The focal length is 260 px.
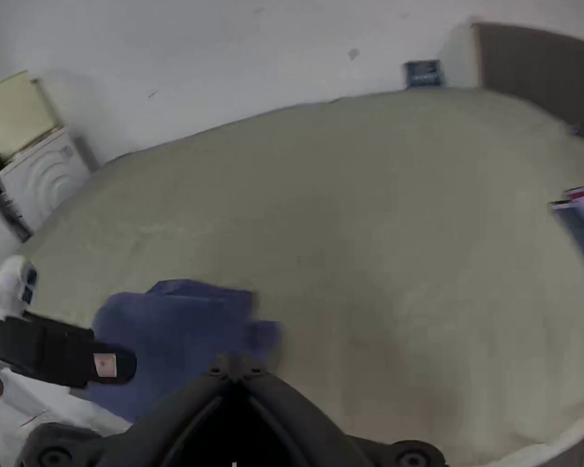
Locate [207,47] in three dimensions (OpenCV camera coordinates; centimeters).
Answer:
(-33.6, -84.6, 94.0)

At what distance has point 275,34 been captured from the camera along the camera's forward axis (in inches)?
35.59

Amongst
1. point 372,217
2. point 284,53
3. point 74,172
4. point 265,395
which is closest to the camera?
point 265,395

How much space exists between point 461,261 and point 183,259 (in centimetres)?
39.5

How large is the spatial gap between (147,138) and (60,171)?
52.5 cm

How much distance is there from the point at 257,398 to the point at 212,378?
1.9 centimetres

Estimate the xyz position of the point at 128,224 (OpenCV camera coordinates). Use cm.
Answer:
(-38.0, -2.5, 52.9)

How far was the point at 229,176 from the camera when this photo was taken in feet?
1.912

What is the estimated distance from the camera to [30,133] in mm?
848

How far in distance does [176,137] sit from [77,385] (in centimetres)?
136.5

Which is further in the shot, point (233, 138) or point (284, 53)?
point (284, 53)

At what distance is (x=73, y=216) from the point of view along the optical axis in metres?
0.716

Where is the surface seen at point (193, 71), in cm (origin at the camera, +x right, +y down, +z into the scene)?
(-42.6, -77.3, 101.0)

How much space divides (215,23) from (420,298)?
1.237 meters

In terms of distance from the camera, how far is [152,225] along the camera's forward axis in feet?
1.613

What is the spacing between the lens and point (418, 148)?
0.503 meters

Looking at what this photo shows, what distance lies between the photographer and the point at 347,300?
0.279 m

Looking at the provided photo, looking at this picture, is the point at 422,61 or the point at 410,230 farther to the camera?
the point at 422,61

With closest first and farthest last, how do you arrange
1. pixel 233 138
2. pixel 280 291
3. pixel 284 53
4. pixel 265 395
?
pixel 265 395
pixel 280 291
pixel 233 138
pixel 284 53

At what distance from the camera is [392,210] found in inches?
14.70

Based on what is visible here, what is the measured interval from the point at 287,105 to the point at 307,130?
485mm

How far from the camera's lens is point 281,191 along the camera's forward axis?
479mm

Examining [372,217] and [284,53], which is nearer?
[372,217]
